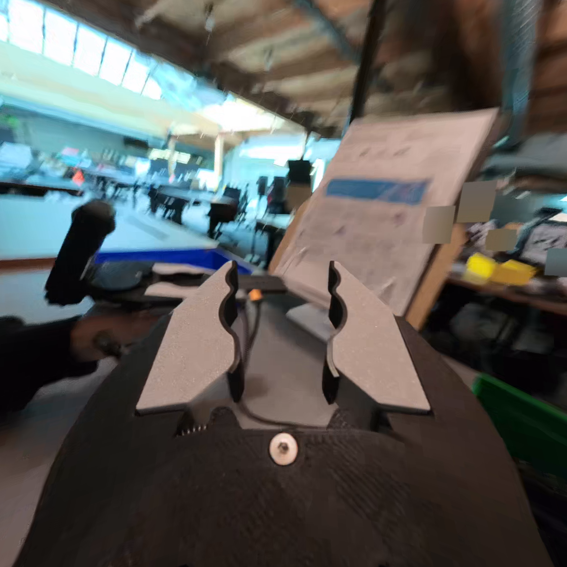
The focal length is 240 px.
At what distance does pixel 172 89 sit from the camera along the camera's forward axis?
16.202 feet

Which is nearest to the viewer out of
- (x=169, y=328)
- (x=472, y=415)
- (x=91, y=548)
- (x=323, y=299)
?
(x=91, y=548)

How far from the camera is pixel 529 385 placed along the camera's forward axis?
1516 millimetres

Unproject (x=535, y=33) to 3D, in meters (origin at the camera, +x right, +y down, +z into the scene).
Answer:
(2.340, -2.324, 2.211)

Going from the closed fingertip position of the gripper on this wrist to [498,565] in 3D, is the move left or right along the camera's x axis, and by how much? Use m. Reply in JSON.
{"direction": "right", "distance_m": 0.033}

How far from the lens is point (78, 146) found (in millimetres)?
4795

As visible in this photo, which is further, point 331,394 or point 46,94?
point 46,94

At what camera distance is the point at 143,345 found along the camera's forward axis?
78 millimetres

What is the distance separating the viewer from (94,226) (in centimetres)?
22.8

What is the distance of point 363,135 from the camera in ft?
1.84

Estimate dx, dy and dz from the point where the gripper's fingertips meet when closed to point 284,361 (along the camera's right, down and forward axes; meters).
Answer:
(0.002, 0.158, 0.285)

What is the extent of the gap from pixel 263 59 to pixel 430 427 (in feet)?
21.25

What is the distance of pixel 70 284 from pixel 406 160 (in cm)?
57.6

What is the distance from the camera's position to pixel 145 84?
4.88 m

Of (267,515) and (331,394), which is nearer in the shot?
(267,515)

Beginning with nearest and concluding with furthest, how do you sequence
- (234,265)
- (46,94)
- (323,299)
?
(234,265) → (323,299) → (46,94)

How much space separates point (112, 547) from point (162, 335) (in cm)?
5.2

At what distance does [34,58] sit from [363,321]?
6873 mm

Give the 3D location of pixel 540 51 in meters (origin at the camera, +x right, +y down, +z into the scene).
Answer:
(3.637, -3.282, 3.369)

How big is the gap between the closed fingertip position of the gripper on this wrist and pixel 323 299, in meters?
0.32

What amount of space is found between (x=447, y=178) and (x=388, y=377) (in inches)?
19.02

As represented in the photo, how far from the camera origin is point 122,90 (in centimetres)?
476.9

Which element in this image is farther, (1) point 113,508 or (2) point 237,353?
(2) point 237,353

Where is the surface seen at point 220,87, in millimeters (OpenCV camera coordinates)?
(-1224, -3792, 4597)

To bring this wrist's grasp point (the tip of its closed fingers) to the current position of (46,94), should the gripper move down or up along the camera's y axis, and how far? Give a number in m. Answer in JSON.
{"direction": "up", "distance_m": 3.349}

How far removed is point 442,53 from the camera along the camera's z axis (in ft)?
8.90

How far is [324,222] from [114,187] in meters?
5.45
